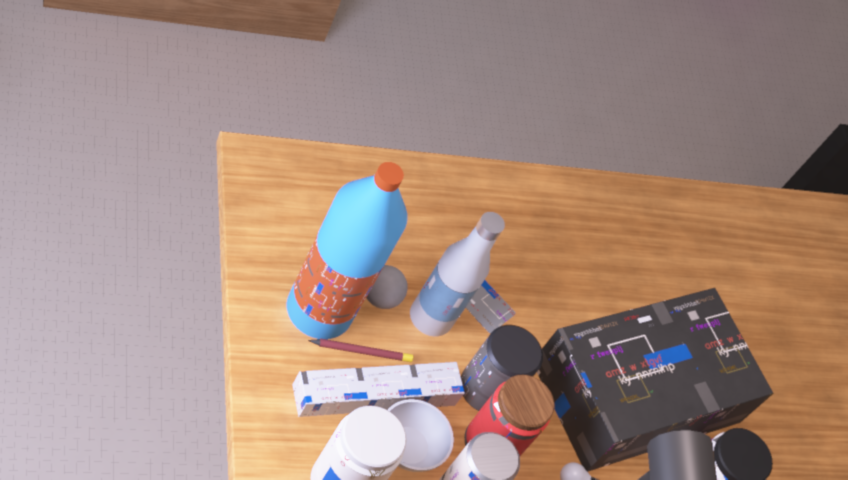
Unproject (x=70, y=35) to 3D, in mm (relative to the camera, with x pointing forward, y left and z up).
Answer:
(3121, 753, 435)

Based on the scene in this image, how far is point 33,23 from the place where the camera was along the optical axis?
310.7 cm

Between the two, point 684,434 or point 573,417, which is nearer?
point 684,434

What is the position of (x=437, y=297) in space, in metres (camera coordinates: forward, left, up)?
(1.832, -0.017, -0.072)

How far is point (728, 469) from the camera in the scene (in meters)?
1.757

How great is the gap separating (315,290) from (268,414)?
16.0cm

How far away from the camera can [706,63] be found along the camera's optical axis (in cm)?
369.2

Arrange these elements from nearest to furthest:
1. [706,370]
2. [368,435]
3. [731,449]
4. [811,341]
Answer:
[368,435] → [731,449] → [706,370] → [811,341]

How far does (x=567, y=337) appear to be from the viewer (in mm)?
1850

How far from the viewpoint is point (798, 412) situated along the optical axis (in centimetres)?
202.1

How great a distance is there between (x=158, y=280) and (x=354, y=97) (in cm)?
67.3

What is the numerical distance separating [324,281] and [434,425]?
23.2cm

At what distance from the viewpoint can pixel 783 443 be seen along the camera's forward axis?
1984 millimetres

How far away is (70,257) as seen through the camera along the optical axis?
284.0 cm

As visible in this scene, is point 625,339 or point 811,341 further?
point 811,341

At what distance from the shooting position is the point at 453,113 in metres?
3.341

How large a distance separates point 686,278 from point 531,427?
1.538ft
